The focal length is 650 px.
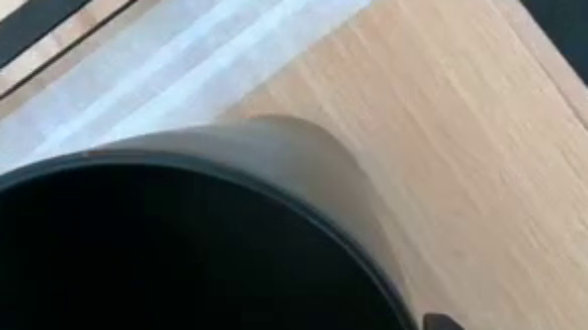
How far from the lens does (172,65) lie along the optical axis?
0.774 ft

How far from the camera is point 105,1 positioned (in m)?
0.239

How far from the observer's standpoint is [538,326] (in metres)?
0.215

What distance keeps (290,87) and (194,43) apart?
3.7cm

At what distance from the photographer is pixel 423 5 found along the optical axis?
0.754 ft

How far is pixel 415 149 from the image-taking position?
0.736 feet

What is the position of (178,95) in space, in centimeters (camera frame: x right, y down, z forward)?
(-3.9, -2.3, 23.4)

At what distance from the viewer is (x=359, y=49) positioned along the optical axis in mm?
230

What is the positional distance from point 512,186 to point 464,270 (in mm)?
34

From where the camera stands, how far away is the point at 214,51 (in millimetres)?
235

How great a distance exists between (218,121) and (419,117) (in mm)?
69

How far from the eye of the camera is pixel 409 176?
8.81 inches

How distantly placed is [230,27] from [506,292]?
13.3 centimetres

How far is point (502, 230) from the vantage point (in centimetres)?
21.9

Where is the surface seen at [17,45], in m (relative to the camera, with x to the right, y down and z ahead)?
(-0.082, -0.035, 0.209)

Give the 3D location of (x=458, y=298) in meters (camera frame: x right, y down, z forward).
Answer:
(0.057, 0.046, 0.218)
